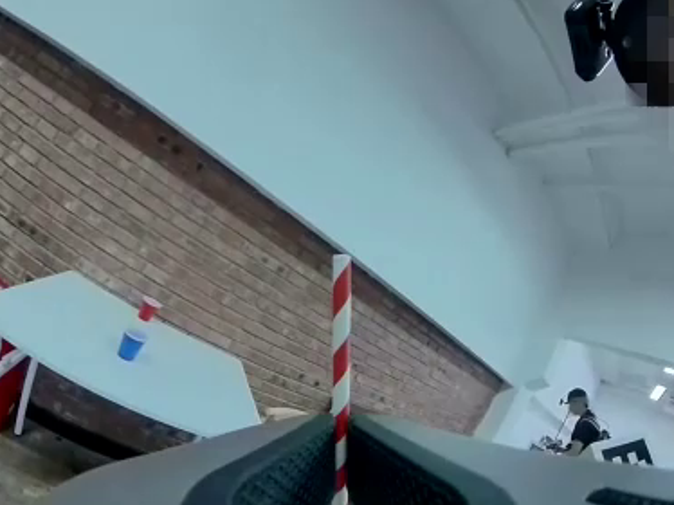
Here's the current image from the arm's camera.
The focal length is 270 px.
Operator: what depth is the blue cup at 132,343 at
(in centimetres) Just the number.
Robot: 64.2
